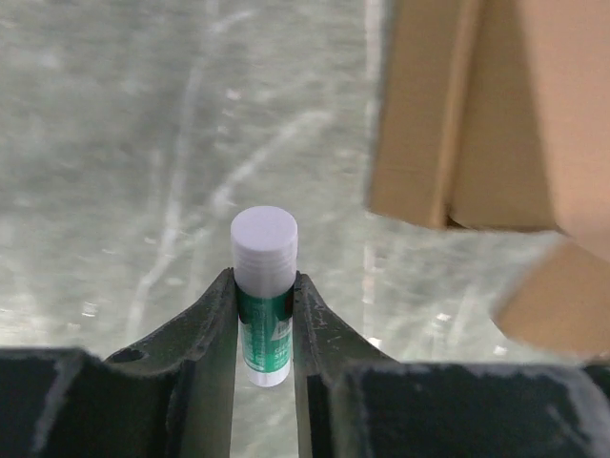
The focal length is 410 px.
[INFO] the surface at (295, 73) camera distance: 25 centimeters
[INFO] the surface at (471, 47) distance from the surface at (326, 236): 14 centimeters
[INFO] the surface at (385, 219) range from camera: 31 centimeters
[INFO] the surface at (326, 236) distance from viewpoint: 29 centimeters
